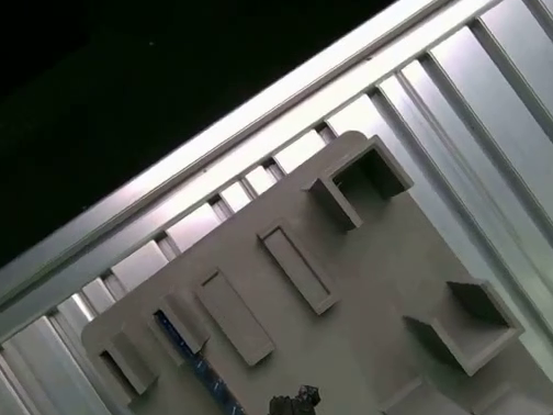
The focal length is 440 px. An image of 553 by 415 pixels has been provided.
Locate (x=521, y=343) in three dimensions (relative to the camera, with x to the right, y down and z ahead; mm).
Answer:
(147, 81, 258)

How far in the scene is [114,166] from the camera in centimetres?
101.9

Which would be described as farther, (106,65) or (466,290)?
(106,65)

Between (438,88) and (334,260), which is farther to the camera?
(438,88)

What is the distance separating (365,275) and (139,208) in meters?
0.141

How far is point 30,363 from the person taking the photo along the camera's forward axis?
9.72 inches

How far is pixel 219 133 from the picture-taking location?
0.266 metres

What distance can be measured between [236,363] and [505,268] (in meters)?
0.174

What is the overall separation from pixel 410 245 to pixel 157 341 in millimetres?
160

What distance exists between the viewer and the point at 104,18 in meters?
1.070

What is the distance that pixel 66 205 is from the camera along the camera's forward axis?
3.291ft

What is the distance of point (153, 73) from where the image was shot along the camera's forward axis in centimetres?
105.6

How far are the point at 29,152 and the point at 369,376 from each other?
102.6cm

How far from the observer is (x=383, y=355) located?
252 mm

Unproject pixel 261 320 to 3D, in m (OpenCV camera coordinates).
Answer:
(-0.009, 0.066, 0.251)

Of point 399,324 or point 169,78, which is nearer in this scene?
point 399,324

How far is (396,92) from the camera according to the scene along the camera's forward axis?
27.7 cm

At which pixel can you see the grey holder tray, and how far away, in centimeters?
(374, 283), 25.6 centimeters
